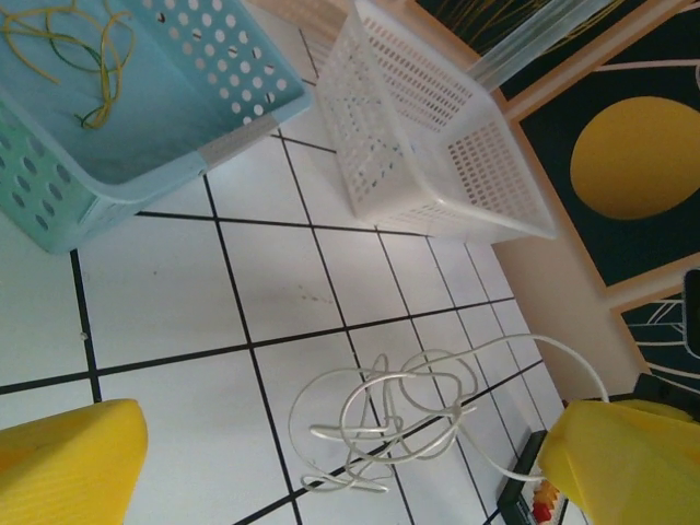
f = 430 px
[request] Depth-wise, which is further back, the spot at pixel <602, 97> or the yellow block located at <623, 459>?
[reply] the spot at pixel <602, 97>
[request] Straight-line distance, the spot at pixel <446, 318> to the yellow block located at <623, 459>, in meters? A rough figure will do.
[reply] 0.43 m
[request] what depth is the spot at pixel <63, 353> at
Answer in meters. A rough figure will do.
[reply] 0.22 m
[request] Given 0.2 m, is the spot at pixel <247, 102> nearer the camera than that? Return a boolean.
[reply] false
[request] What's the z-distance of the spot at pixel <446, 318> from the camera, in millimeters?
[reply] 498 mm
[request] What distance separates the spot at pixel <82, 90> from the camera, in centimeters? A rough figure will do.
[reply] 29 cm
